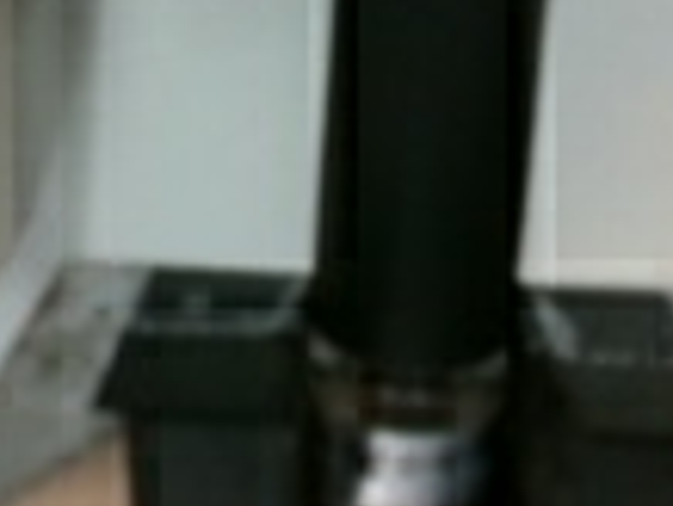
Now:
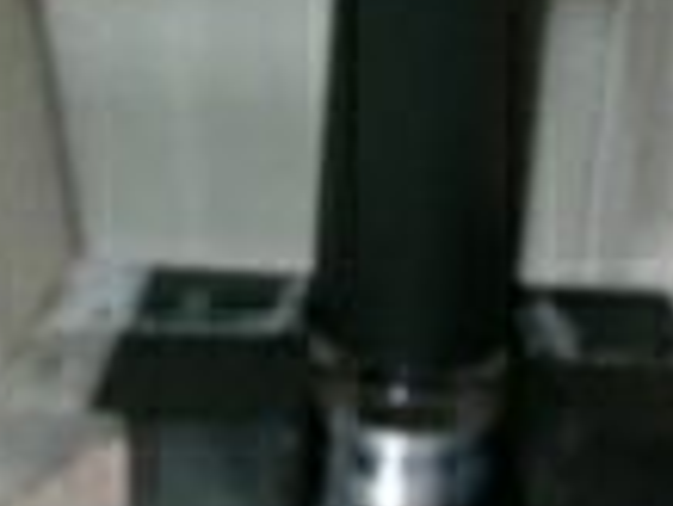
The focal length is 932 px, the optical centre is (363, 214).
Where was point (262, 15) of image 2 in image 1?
out of view
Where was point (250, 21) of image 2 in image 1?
out of view
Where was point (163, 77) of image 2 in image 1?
out of view
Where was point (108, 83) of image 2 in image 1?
out of view
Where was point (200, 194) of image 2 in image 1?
out of view
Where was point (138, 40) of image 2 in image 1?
out of view
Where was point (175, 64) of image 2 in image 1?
out of view
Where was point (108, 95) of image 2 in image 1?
out of view
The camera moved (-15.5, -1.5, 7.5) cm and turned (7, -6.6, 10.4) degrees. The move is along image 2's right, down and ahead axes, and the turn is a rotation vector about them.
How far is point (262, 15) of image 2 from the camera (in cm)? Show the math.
In image 1: out of view, so can't triangulate
Depth by eye ≈ 8.5 cm
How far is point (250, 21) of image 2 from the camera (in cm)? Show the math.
In image 1: out of view, so can't triangulate
Depth by eye ≈ 8.6 cm
